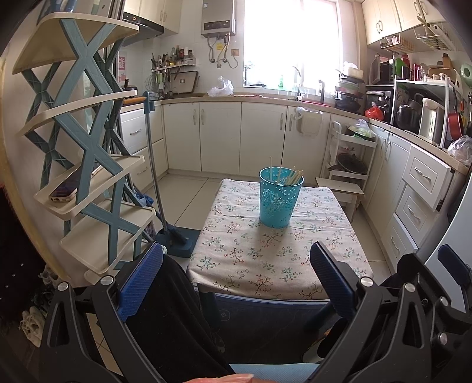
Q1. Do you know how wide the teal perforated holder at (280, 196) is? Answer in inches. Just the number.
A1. 4.3

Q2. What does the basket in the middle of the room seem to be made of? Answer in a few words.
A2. Plastic, by the look of it

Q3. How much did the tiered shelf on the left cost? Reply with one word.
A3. Unknown

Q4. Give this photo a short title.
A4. Bright kitchen with pale cabinets

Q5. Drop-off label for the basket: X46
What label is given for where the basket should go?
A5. The basket should go to X46.

